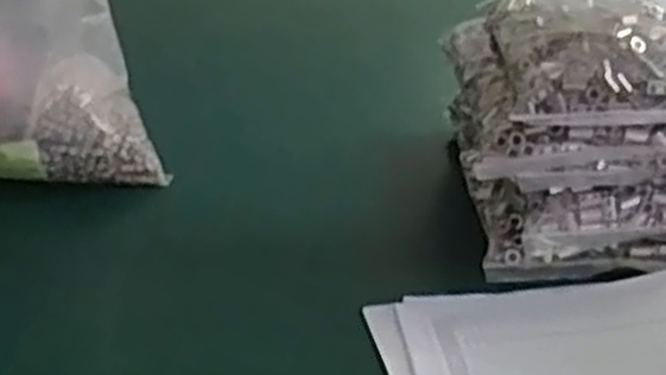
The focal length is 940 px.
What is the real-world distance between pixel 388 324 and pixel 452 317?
4.3 cm

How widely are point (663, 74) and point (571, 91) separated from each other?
0.054 metres

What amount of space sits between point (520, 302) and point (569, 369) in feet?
0.217

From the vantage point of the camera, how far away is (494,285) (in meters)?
0.596

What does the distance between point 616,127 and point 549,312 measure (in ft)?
0.394

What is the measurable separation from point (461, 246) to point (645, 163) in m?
0.202

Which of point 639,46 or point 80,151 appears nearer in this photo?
point 639,46

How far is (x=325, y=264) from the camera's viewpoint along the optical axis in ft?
2.515

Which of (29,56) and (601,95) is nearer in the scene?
(601,95)

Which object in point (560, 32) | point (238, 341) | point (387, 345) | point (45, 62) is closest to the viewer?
point (387, 345)

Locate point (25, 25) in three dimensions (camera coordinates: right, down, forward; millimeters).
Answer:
(-203, -107, 629)

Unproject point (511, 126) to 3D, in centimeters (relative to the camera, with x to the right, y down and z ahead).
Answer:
(10.9, -3.7, 57.5)

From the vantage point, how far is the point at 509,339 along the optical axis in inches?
21.93

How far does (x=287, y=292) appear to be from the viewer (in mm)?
766

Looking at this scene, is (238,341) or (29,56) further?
(238,341)

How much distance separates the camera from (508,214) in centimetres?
62.7

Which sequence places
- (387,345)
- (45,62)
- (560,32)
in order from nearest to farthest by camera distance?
(387,345) < (560,32) < (45,62)

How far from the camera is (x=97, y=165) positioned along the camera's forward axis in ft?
2.215

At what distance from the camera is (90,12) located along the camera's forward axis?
27.67 inches

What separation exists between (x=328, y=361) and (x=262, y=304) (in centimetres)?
7.0

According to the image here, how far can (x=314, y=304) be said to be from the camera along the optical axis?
30.05 inches

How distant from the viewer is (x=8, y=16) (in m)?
0.627

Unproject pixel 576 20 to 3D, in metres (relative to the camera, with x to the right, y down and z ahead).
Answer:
(0.159, -0.109, 0.617)
